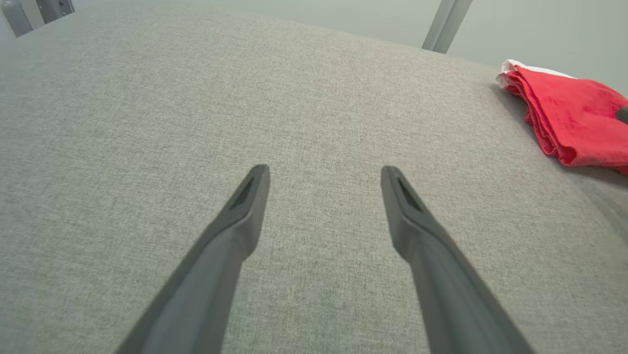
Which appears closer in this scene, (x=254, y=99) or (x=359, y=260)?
(x=359, y=260)

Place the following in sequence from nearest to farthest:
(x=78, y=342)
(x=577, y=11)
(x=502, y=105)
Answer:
(x=78, y=342) → (x=502, y=105) → (x=577, y=11)

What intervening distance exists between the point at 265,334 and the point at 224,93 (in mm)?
190

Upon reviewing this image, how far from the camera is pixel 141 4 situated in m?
0.366

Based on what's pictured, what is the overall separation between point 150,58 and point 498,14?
0.776 meters

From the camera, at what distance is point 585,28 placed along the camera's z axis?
0.636 metres

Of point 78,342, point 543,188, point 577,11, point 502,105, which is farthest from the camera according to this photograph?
point 577,11

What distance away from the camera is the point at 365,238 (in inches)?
6.99

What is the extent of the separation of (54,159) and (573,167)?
42.5 cm

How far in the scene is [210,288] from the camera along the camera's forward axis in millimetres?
65

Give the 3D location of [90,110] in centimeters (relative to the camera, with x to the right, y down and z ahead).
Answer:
(-17.3, -5.2, 20.5)

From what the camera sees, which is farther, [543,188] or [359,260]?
[543,188]

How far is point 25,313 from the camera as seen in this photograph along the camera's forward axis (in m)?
0.128

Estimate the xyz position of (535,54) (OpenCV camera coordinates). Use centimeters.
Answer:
(59.0, -32.4, 69.6)

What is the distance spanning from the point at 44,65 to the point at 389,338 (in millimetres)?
355

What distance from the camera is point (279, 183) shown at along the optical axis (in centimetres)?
19.0

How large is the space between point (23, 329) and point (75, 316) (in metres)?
0.023

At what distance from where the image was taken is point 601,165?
0.238m

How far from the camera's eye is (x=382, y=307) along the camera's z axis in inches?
6.22

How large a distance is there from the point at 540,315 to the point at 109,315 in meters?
0.242

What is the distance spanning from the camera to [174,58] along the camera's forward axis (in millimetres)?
268

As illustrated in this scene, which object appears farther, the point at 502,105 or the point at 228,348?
the point at 502,105

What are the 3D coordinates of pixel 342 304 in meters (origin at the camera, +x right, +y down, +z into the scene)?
(0.016, 0.070, 0.156)
